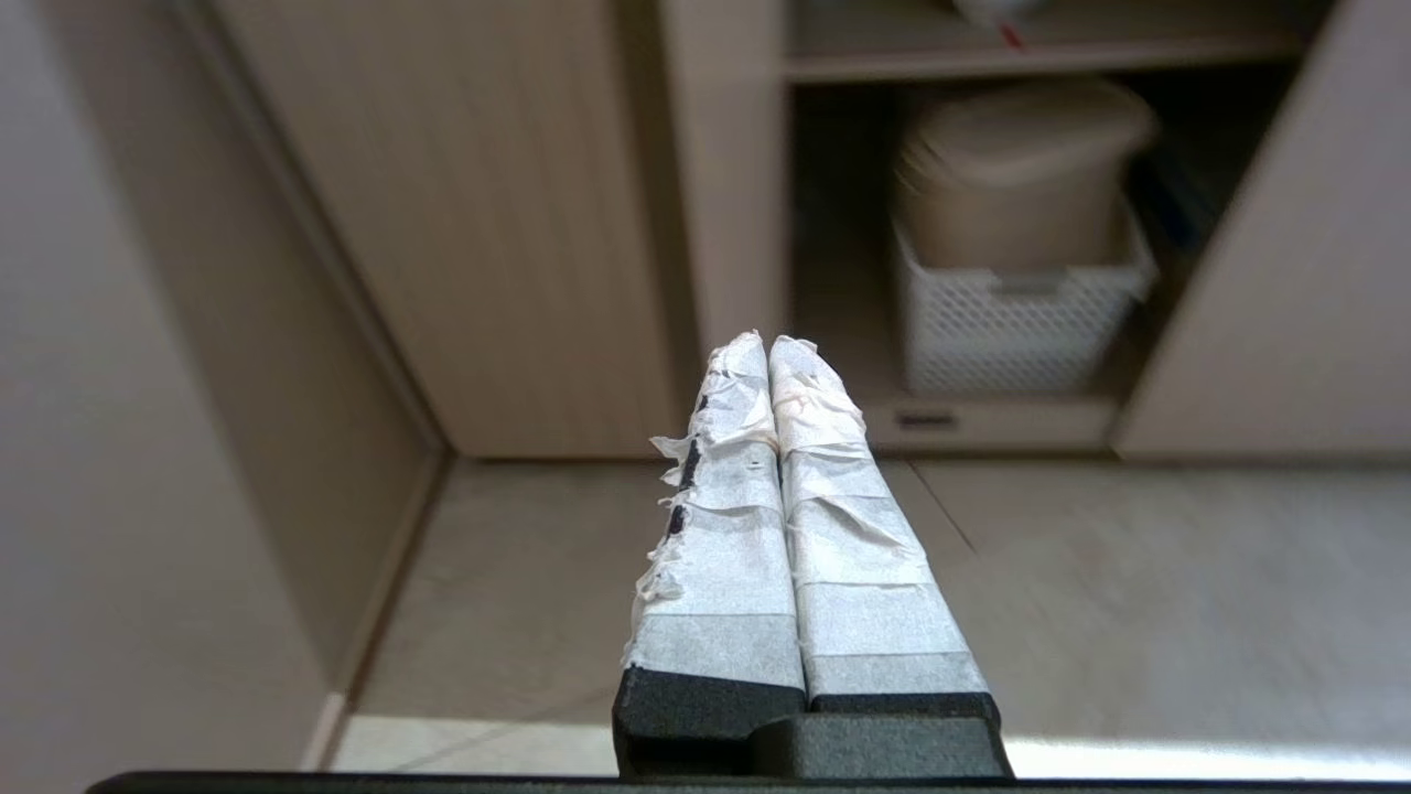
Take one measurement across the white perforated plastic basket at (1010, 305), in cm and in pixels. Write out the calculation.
True size ≈ 27.1 cm
Edges: (900, 312), (1144, 298)
Size in pixels = √((1144 − 900)² + (312 − 298)²) = 244 px
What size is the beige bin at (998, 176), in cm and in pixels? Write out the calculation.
True size ≈ 23.0 cm
Edges: (897, 181), (1123, 171)
Size in pixels = √((1123 − 897)² + (181 − 171)²) = 226 px
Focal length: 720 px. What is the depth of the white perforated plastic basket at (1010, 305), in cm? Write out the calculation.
Distance = focal length × true size / size in pixels = 720 × 27.1 / 244 = 80.0 cm
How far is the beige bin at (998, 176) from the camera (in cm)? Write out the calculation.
Distance = focal length × true size / size in pixels = 720 × 23.0 / 226 = 73.3 cm
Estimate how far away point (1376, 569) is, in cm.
80.7
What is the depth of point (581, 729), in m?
0.758
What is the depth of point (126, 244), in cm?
52.7
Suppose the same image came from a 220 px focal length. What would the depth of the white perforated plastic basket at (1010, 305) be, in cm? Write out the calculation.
Distance = focal length × true size / size in pixels = 220 × 27.1 / 244 = 24.4 cm
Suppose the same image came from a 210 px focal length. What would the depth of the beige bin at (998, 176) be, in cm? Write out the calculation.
Distance = focal length × true size / size in pixels = 210 × 23.0 / 226 = 21.4 cm
